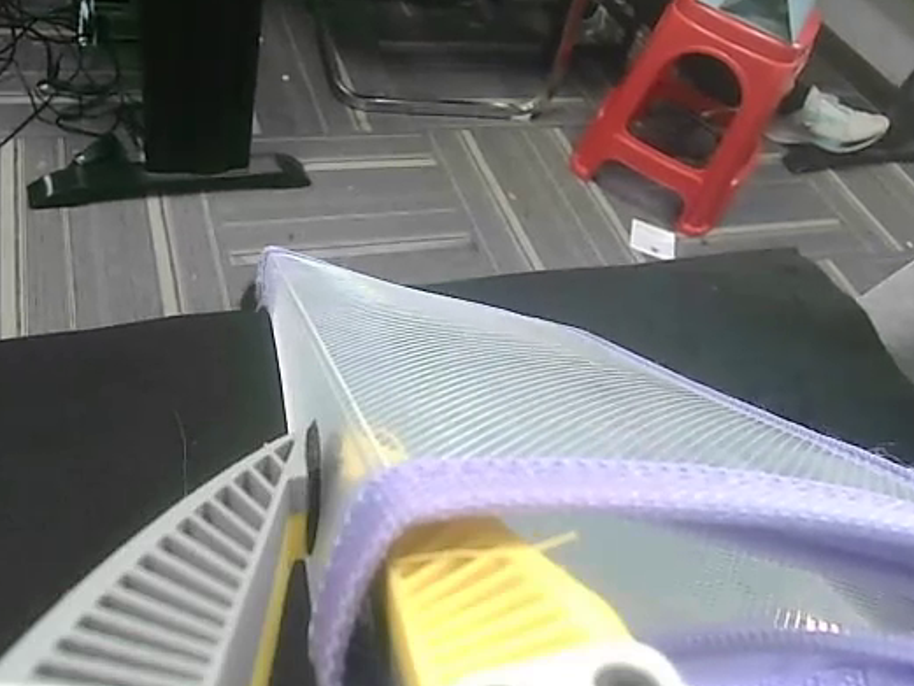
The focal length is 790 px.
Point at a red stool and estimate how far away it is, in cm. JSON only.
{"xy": [765, 65], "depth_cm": 138.2}
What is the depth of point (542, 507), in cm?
10.5
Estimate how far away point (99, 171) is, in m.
1.30
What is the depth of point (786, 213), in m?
1.72
